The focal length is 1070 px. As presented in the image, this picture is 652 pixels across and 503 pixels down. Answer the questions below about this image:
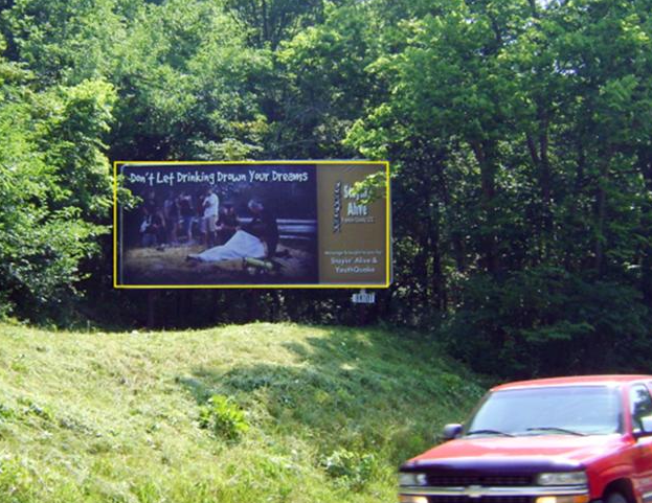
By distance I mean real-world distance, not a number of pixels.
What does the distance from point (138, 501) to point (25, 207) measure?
10171mm

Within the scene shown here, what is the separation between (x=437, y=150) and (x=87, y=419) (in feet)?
58.5

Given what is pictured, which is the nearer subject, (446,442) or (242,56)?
(446,442)

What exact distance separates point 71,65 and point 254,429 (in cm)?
1839

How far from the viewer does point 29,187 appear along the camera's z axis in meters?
20.2

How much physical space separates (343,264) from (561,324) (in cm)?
551

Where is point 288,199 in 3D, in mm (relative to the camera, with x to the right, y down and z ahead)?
(-950, -1311, 26748)

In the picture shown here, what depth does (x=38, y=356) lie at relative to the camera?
54.4 feet

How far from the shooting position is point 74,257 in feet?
75.3

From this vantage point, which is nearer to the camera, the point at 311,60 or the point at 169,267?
the point at 169,267

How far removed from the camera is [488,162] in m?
26.8

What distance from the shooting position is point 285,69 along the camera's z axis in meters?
34.3

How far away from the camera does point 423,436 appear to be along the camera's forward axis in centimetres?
1925

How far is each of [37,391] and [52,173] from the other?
413 inches

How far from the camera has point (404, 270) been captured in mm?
31990

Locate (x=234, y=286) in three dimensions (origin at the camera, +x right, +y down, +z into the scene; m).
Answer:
(-2.27, 0.86, 26.47)

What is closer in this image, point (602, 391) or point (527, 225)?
point (602, 391)

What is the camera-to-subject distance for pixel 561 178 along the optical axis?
26946 millimetres

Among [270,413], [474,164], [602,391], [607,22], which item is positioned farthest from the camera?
[474,164]

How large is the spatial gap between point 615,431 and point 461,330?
16.4 meters

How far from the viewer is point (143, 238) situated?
26.4m

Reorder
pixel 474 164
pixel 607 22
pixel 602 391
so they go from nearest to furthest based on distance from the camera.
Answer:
pixel 602 391
pixel 607 22
pixel 474 164

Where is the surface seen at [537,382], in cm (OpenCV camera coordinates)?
(225, 140, 1154)
